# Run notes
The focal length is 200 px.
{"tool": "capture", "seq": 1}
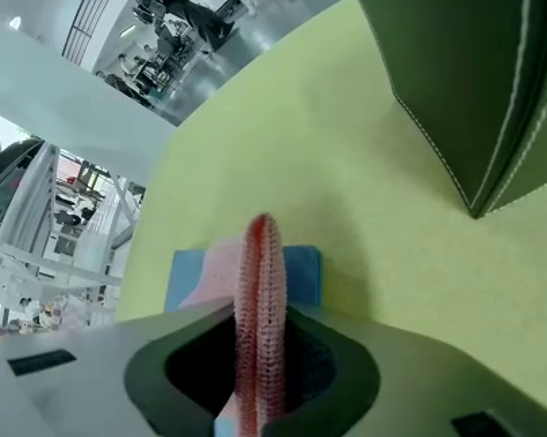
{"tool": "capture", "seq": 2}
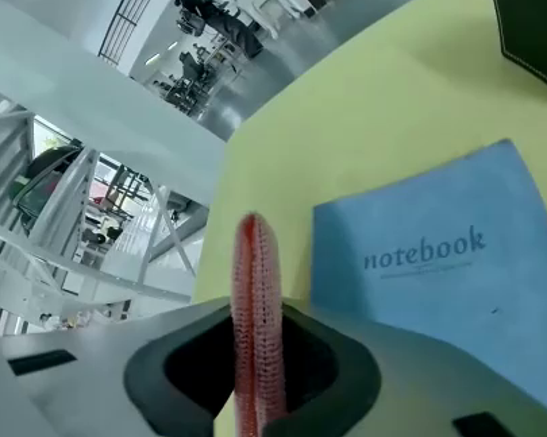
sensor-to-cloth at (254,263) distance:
8.8 centimetres
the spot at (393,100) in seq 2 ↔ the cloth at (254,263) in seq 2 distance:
18.9 centimetres
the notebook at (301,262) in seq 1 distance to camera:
9.9 centimetres
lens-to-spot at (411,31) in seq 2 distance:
15.9 centimetres
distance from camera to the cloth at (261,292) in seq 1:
8.5 centimetres
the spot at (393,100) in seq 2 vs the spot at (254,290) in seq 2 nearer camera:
the spot at (254,290) in seq 2
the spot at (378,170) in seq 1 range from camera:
10.1 centimetres
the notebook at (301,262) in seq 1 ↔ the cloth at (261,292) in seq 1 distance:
2.6 centimetres
